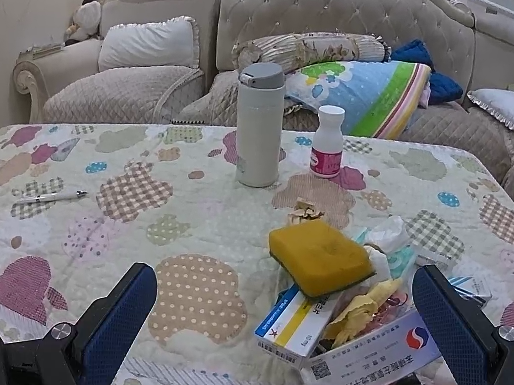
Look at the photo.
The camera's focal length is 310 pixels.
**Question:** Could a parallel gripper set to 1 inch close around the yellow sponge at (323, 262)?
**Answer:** No.

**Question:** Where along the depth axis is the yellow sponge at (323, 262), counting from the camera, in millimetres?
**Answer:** 249 millimetres.

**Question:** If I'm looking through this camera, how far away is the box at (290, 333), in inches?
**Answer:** 8.2 inches.

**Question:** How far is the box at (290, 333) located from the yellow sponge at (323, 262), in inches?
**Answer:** 2.7 inches.

